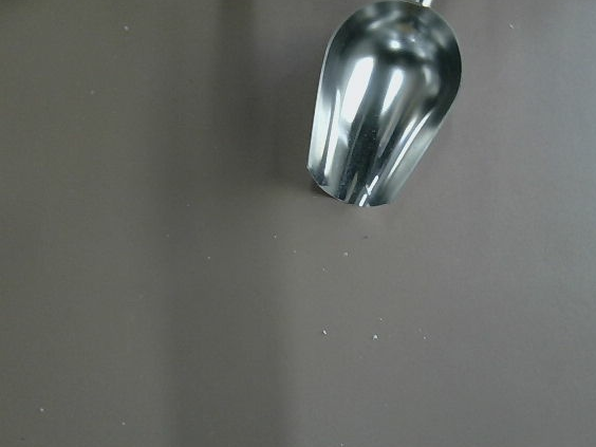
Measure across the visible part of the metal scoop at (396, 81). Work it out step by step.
Physical size ≈ 9.5 cm
Opposite edges: (322, 66), (456, 94)
Size in pixels = √((456 - 322)² + (94 - 66)²) = 137 px
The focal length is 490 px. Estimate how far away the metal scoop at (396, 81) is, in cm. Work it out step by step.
Depth = focal length × physical size / size in pixels = 490 × 9.5 / 137 = 34.0 cm
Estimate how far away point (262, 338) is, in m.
0.380
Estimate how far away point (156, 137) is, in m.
0.381
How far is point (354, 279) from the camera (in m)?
0.380
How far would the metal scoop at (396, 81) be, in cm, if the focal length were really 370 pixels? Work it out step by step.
Depth = focal length × physical size / size in pixels = 370 × 9.5 / 137 = 25.7 cm
